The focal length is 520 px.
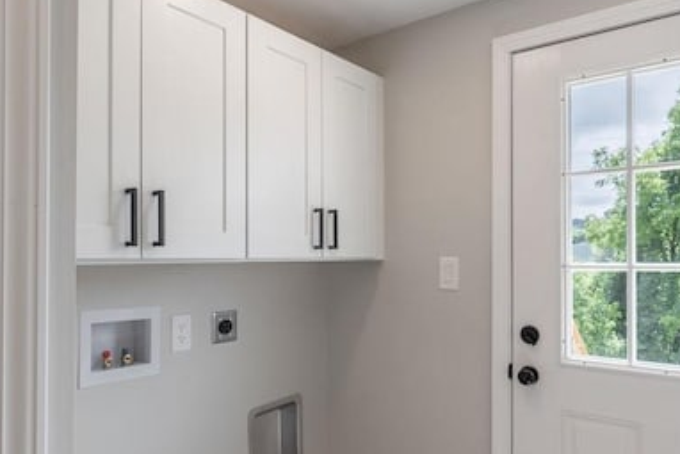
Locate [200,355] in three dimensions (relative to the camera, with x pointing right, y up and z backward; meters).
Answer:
(-0.50, -0.46, -1.85)

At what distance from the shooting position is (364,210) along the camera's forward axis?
2.11 metres

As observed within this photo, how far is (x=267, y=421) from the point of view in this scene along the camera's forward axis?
83.2 inches

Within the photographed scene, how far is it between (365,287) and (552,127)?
3.16 ft

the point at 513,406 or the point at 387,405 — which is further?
the point at 387,405

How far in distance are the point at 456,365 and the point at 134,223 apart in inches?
50.7

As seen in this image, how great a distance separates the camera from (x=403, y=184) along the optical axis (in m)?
2.15

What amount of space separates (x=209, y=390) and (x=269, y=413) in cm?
35

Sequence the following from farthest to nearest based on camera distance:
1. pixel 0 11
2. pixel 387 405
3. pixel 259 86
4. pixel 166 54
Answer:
pixel 387 405
pixel 259 86
pixel 166 54
pixel 0 11

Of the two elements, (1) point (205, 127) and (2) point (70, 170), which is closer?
(2) point (70, 170)

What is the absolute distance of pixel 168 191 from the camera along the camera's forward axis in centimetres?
141

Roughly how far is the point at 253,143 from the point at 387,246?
78cm

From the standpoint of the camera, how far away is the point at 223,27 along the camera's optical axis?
159cm

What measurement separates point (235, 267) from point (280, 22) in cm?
101

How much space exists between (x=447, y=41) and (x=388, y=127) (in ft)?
1.29

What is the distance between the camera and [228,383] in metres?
1.94

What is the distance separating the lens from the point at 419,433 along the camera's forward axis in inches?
81.3

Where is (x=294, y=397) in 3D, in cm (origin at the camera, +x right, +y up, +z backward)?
(-20, -74, -220)

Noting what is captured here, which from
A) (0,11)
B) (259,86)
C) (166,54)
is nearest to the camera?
(0,11)

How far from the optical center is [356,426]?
88.6 inches

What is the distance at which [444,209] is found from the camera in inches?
80.1

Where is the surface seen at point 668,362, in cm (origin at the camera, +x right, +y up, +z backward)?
(99, -41, -156)
